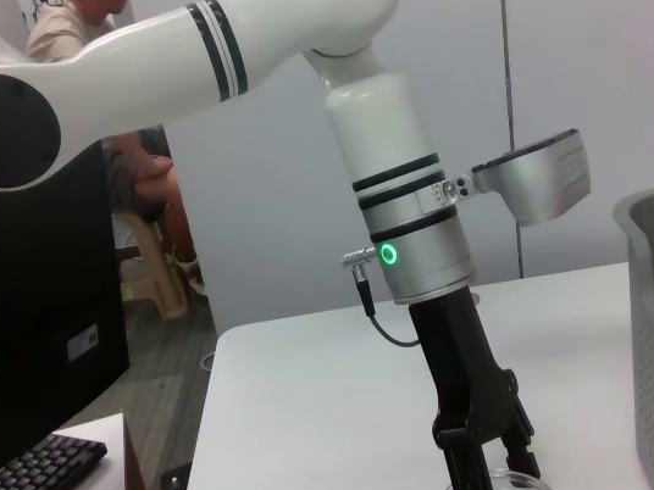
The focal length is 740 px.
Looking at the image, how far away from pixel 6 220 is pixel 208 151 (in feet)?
0.749

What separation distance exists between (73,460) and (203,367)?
3.611 feet

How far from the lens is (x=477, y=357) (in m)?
0.461

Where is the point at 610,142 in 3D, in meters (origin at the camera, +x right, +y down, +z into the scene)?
(0.314, -0.114, 0.827)

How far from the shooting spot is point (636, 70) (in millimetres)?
794

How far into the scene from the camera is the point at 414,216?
43.9 centimetres

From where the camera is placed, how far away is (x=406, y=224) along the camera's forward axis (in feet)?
1.447

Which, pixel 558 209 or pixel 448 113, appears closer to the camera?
pixel 558 209

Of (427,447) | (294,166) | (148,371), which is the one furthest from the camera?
(148,371)

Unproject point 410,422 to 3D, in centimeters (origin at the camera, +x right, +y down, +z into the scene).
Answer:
(7.0, 14.9, 62.3)

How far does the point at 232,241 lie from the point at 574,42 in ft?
1.465

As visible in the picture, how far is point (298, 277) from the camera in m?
0.917

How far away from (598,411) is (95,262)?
1.913 feet

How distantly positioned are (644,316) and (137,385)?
173.9cm

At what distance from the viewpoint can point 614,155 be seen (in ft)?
2.735

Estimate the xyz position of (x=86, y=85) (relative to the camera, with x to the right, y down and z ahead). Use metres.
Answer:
(-0.129, -0.085, 0.395)

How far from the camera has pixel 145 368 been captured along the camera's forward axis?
81.79 inches

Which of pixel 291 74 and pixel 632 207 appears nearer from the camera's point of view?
pixel 632 207

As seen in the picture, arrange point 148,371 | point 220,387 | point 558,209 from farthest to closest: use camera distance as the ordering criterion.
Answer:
point 148,371
point 220,387
point 558,209

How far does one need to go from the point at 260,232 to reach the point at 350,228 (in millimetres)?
110

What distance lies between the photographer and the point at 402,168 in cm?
43.8

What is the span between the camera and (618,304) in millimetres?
731

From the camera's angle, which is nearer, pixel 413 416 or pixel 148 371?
pixel 413 416
